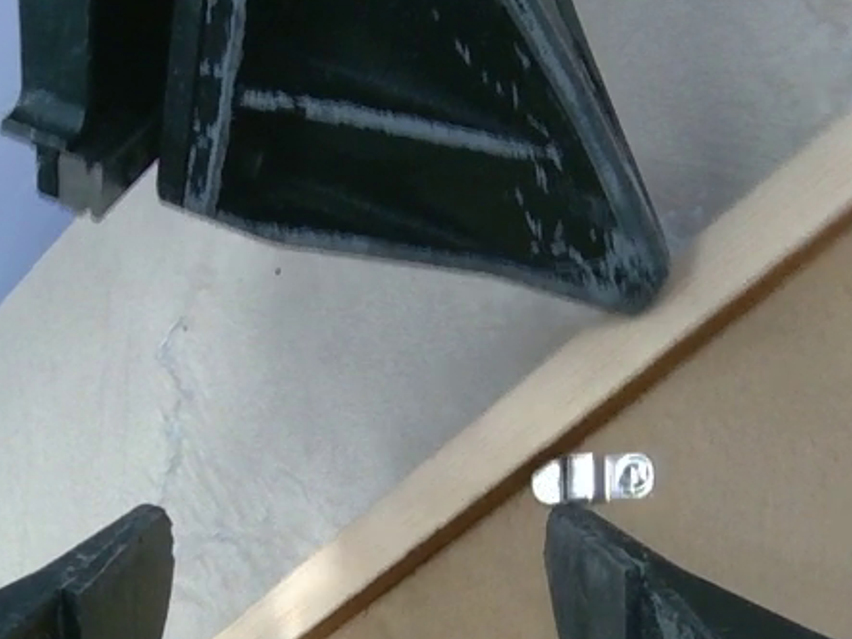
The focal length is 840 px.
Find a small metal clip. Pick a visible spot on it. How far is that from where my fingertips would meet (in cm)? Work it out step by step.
Where the fingertips would meet: at (360, 521), depth ≈ 15.0 cm
Small metal clip: at (583, 478), depth ≈ 16.2 cm
Ahead = object depth - fingertip depth = 16.2 - 15.0 = 1.2 cm
Right of the fingertips ≈ 4.3 cm
Down from the fingertips ≈ -0.7 cm
Distance = √(ahead² + right² + down²) = √(1.2² + 4.3² + (-0.7)²) = 4.5 cm
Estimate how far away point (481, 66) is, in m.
0.123
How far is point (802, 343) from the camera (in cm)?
14.4
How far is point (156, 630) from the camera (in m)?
0.138
